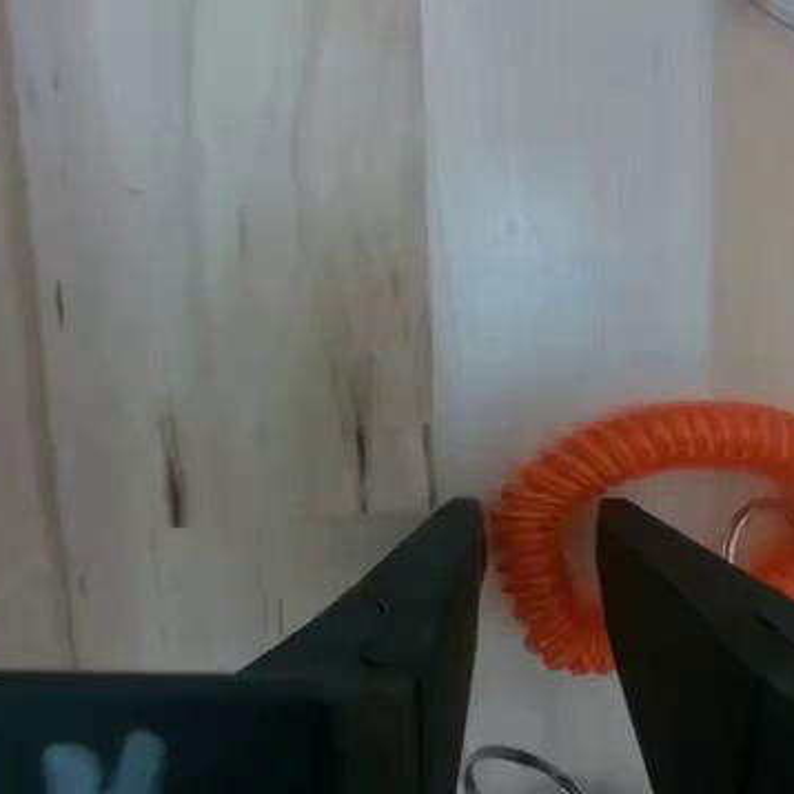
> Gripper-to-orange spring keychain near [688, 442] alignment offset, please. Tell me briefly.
18 millimetres right and 17 millimetres up, then it's aligned.
